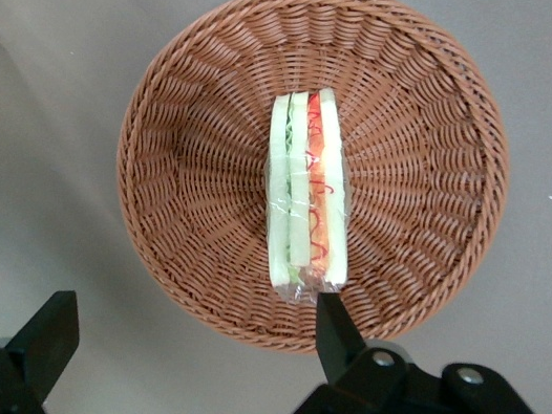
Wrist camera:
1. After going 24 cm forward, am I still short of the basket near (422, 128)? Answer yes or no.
no
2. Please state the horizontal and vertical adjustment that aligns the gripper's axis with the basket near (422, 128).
right by 0.169 m, up by 0.056 m
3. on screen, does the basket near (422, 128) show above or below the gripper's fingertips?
above
